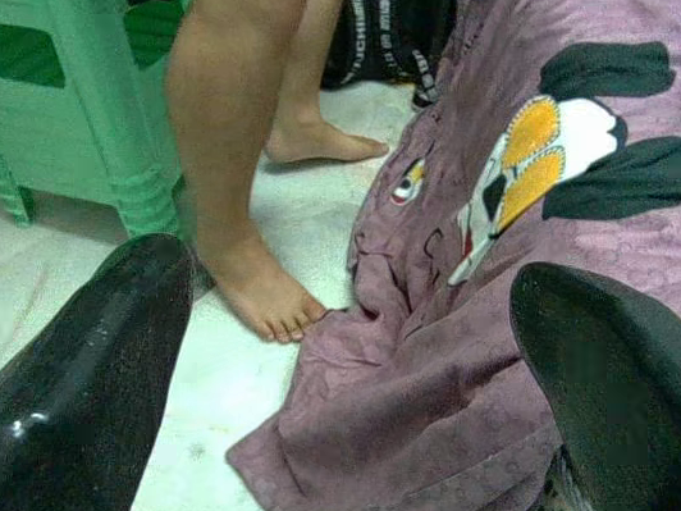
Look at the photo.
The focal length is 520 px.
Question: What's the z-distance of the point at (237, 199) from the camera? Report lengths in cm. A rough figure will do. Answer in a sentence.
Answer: The camera is separated from the point at (237, 199) by 64 cm.

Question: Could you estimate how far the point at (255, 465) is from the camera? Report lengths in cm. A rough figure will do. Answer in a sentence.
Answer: From the viewpoint of this photo, the point at (255, 465) is 60 cm away.

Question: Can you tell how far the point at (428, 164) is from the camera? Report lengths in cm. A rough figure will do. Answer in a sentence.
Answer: The z-distance from the camera to the point at (428, 164) is 85 cm.

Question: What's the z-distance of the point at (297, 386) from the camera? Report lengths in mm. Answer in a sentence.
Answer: The z-distance from the camera to the point at (297, 386) is 609 mm.

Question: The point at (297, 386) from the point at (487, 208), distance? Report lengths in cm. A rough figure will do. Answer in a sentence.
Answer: The point at (297, 386) and the point at (487, 208) are 30 cm apart.

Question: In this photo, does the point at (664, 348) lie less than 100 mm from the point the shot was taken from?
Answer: Yes.

